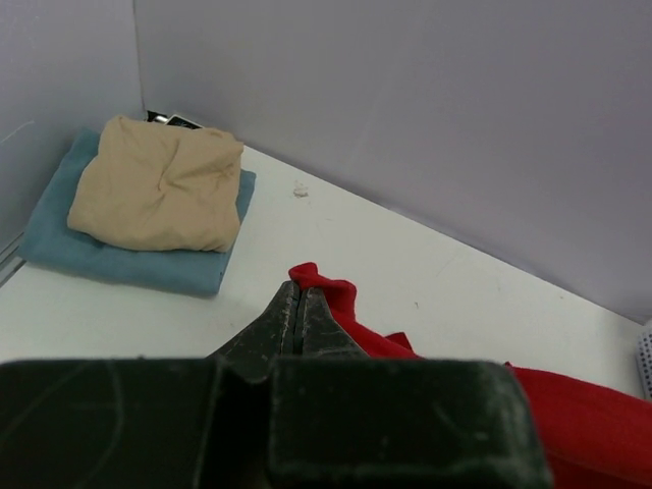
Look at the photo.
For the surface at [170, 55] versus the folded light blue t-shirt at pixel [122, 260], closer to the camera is the folded light blue t-shirt at pixel [122, 260].
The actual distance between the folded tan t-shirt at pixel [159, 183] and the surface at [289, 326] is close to 483 millimeters.
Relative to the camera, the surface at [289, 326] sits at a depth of 101 millimeters.
